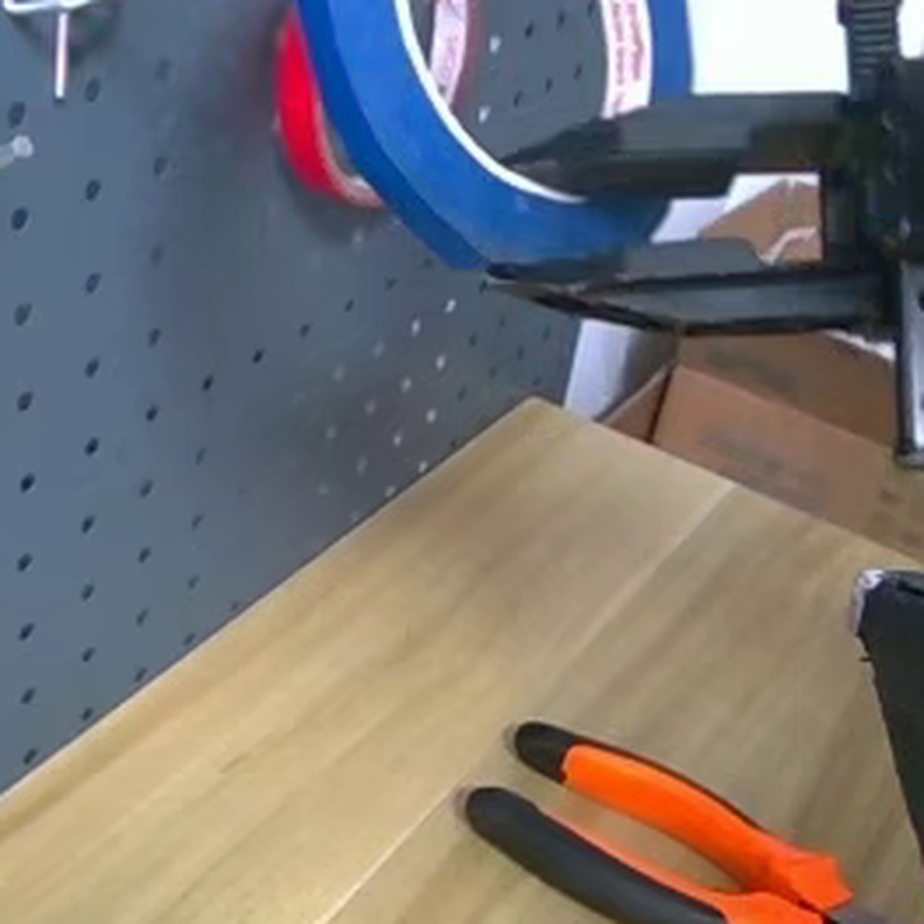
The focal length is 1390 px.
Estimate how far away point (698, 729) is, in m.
0.440
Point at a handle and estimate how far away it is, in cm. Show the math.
Location: (610, 775)
Edges: (522, 726), (848, 902)
Size in the image = √((848 − 522)² + (902 − 726)²) = 370 px
Real size ≈ 10.4 cm
Distance = focal length × real size ÷ size in the image = 1390 × 10.4 ÷ 370 = 39.1 cm
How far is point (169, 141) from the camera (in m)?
0.336
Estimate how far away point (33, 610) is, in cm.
36.9
